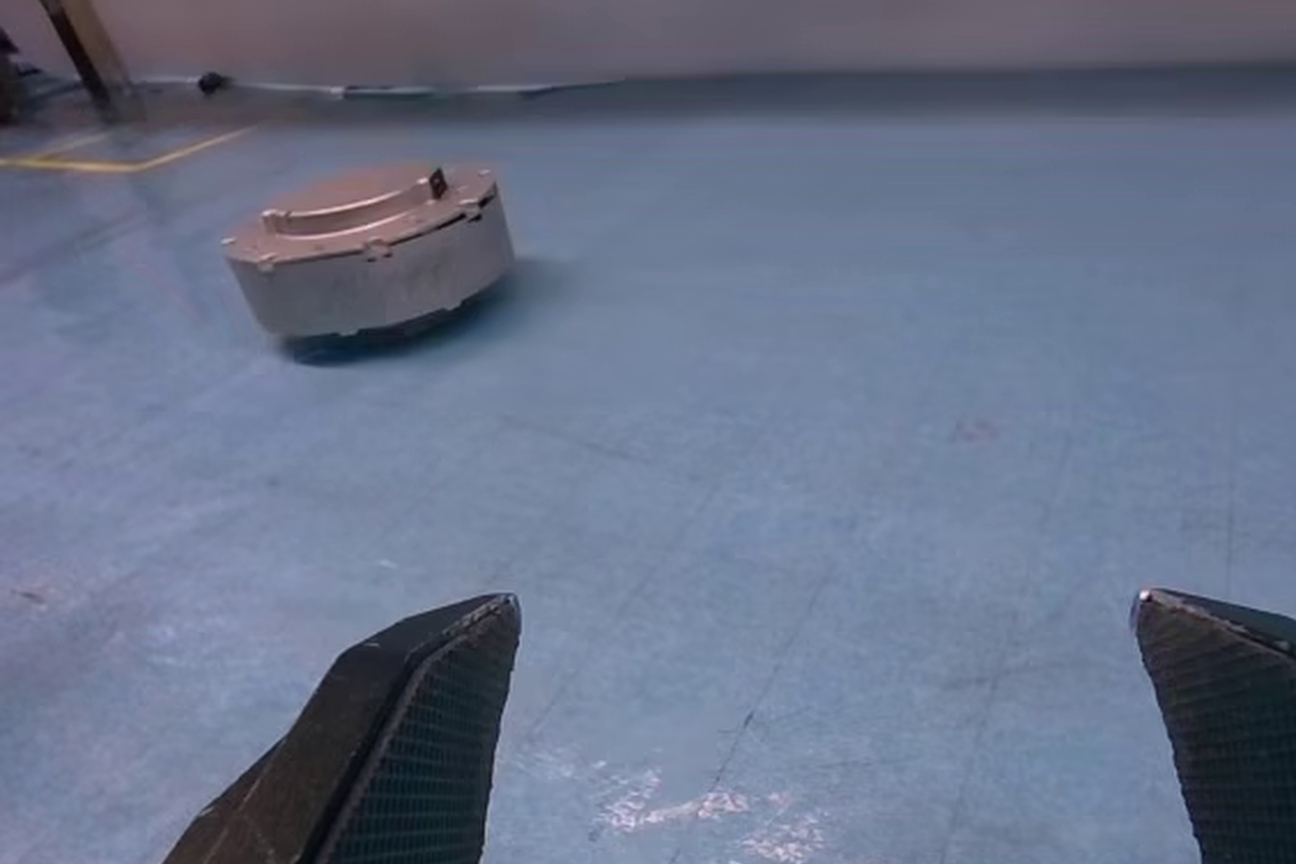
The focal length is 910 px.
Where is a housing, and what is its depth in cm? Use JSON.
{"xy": [371, 272], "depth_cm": 31.0}
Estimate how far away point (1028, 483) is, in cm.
22.7
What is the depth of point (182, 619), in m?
0.234
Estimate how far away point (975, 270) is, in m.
0.336
